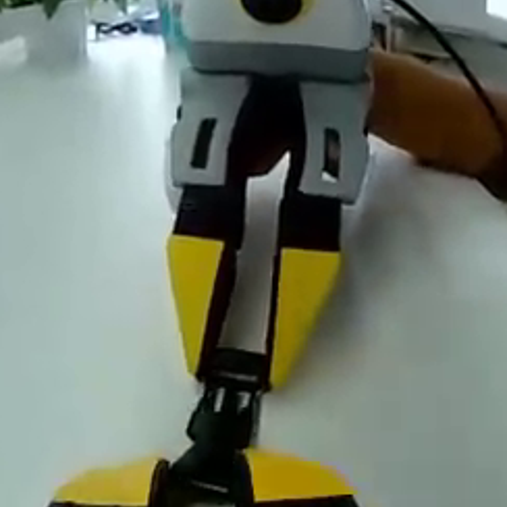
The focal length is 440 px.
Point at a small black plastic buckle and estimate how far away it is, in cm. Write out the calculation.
Pixel: (223, 424)
Opposite edges: (194, 413), (254, 432)
Size in pixels = √((254 − 194)² + (432 − 413)²) = 63 px
True size ≈ 2.0 cm
Depth = focal length × true size / size in pixels = 440 × 2.0 / 63 = 14.0 cm
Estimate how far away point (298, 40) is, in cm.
15.9
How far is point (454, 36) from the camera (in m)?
1.80
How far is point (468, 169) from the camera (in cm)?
28.9
